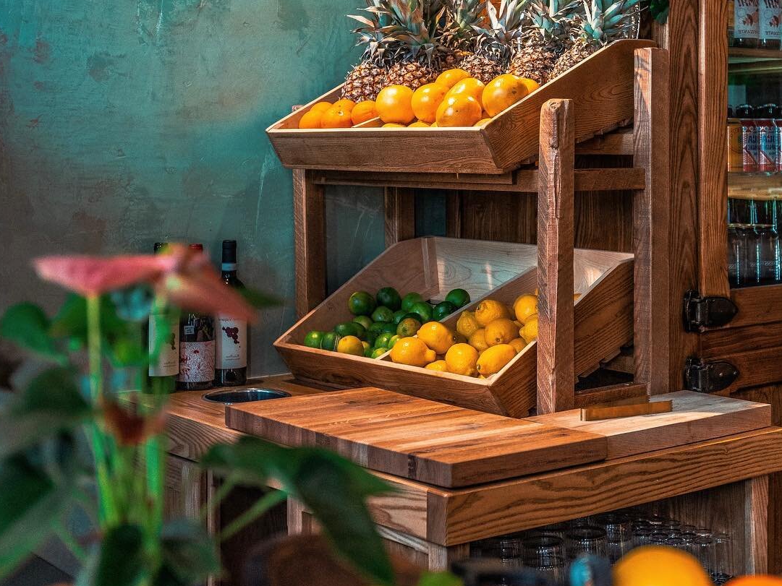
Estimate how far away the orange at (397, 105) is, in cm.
273.4
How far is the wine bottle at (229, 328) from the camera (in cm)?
288.1
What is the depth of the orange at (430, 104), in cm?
267.6
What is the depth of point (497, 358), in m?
2.576
